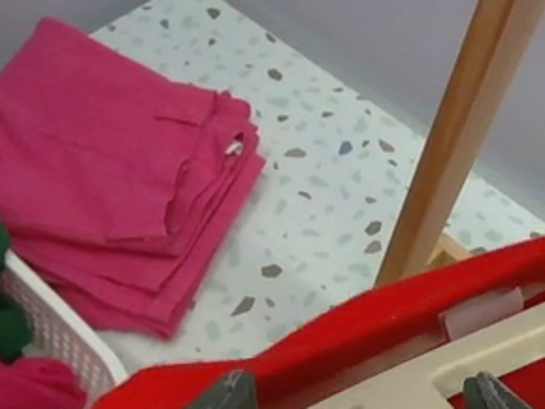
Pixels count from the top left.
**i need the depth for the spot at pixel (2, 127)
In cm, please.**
71.6

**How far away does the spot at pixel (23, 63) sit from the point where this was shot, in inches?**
29.6

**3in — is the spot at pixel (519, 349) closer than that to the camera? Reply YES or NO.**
NO

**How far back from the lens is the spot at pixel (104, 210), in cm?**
66.2

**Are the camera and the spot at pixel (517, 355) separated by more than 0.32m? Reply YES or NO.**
NO

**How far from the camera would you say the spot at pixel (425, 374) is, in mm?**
136

